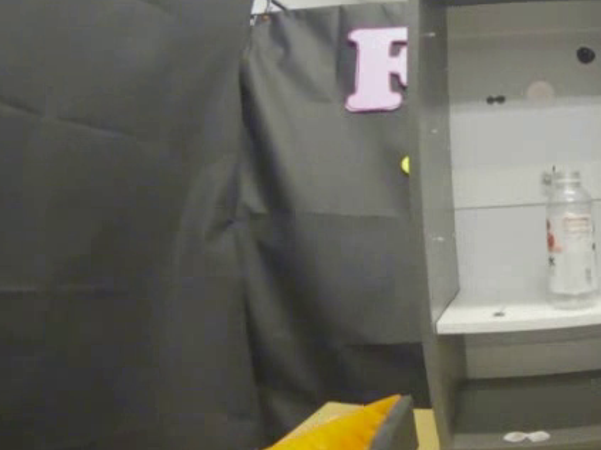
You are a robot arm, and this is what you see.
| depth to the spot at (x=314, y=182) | 132.9 cm |
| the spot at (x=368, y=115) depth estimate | 136.5 cm |
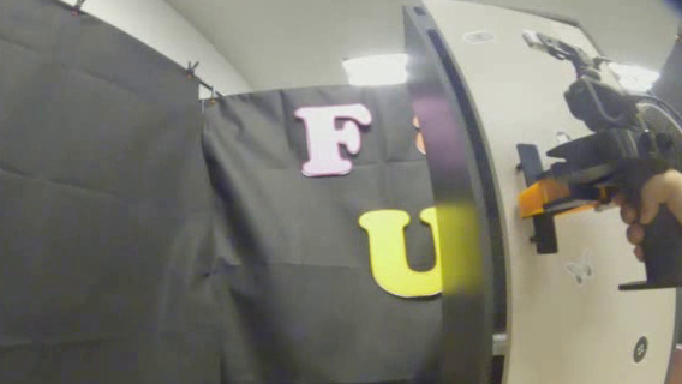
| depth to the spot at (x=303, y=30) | 282.9 cm |
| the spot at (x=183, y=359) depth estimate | 88.3 cm |
